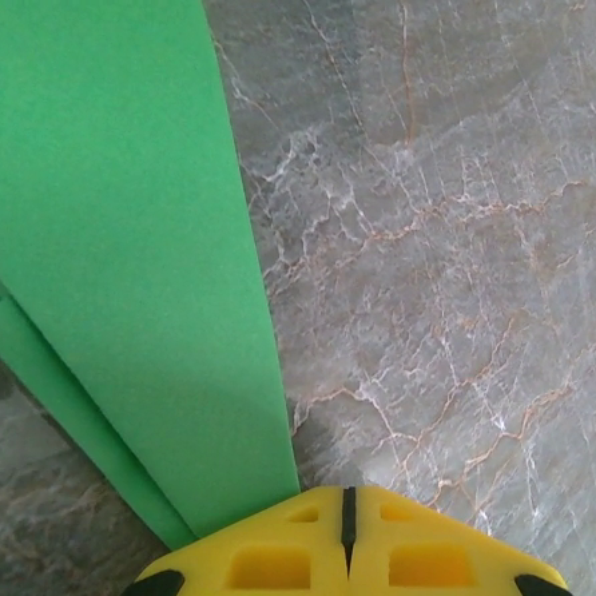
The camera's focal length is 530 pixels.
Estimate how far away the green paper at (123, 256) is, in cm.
6.9
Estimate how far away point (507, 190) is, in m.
0.137
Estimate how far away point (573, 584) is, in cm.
15.8
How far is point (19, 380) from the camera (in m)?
0.066
